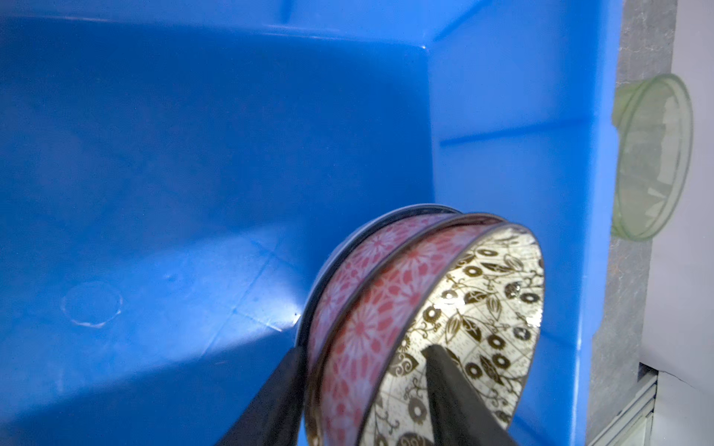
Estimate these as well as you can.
Ranking the spot at (224, 165) and the spot at (297, 416) by depth, the farther comes out as the spot at (224, 165).
The Euclidean distance from the spot at (447, 54) to the spot at (224, 165) measures 13.9 cm.
The distance between the lens and the spot at (615, 362) is 36.6 cm.
In terms of distance to the camera, between the spot at (568, 24) and the spot at (523, 388) the larger belongs to the spot at (523, 388).
From the viewpoint of this photo, the spot at (141, 372) is 12.8 cm away.
The camera's distance to the spot at (447, 54) comes out to 14.9 cm.
The distance from the spot at (568, 24) to the spot at (141, 372) is 24.2 cm.
